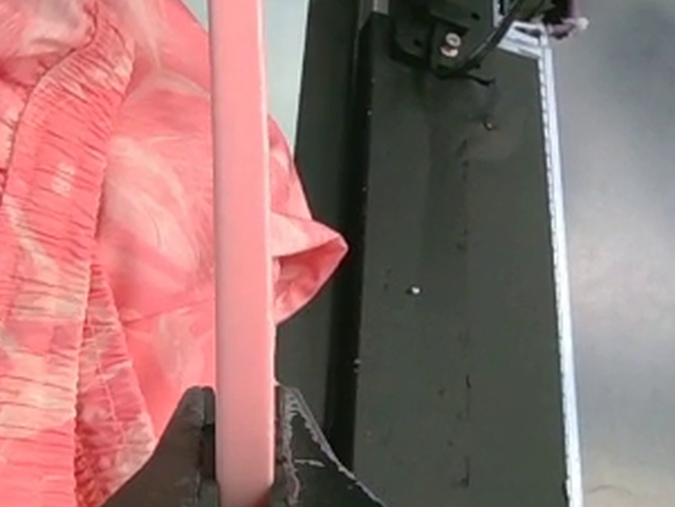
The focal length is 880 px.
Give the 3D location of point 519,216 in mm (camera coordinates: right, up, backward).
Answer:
(102, 20, -512)

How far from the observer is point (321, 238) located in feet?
1.23

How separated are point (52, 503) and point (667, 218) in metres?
0.43

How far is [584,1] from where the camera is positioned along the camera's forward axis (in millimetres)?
639

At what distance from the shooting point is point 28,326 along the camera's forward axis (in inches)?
12.77

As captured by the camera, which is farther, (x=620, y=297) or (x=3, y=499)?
(x=620, y=297)

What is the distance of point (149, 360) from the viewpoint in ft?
1.13

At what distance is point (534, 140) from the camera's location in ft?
1.80

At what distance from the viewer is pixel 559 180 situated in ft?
1.78

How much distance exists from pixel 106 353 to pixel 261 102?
0.24 m

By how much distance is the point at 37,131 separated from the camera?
0.37 meters

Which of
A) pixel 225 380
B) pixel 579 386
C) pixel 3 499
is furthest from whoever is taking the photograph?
pixel 579 386

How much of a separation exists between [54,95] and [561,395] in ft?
0.97

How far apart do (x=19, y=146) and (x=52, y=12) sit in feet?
0.19

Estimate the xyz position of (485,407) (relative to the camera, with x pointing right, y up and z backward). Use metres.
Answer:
(0.073, -0.077, -0.443)

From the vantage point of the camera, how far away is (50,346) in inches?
12.63

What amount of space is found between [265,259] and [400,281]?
1.161 feet

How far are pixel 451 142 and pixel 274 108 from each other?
108mm

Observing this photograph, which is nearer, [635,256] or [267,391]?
[267,391]

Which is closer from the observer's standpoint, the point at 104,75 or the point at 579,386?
the point at 104,75

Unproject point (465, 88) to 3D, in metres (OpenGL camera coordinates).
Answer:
(0.076, 0.098, -0.542)

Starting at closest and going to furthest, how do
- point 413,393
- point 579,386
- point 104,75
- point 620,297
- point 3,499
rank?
point 3,499
point 104,75
point 413,393
point 579,386
point 620,297

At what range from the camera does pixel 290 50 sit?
50.2 cm
